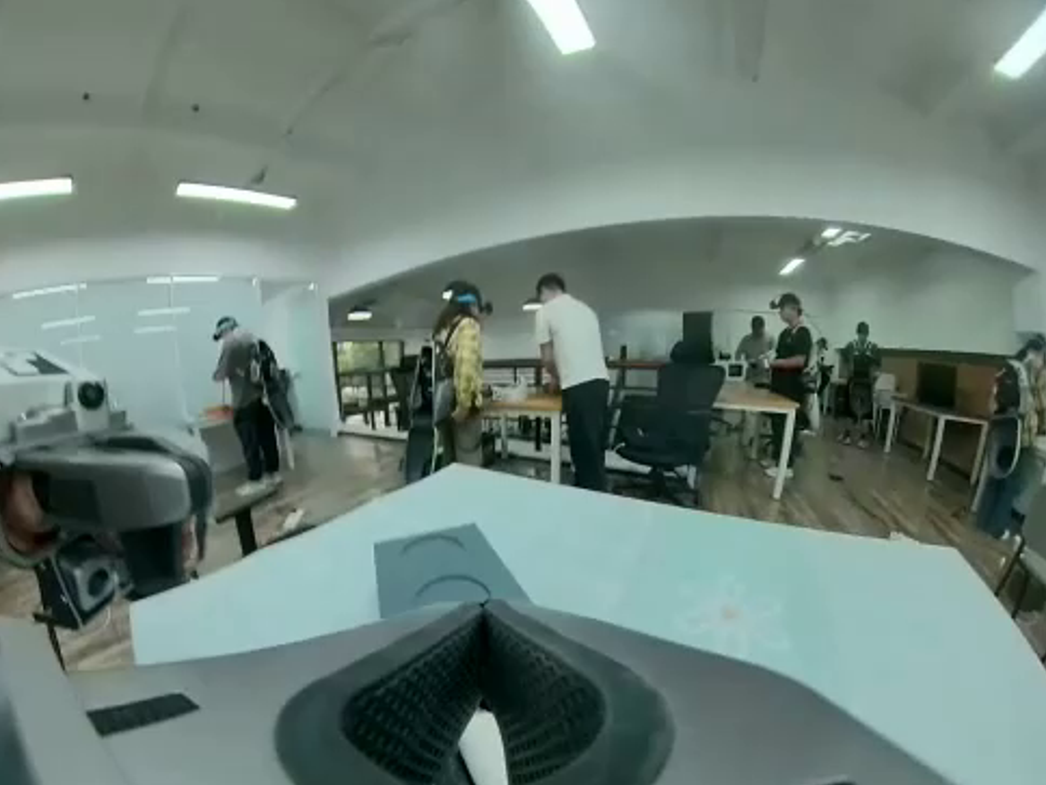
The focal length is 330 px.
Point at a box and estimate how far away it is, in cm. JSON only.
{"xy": [435, 569], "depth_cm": 37.7}
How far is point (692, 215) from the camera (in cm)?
202.0
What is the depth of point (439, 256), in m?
3.338
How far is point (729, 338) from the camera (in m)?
5.218
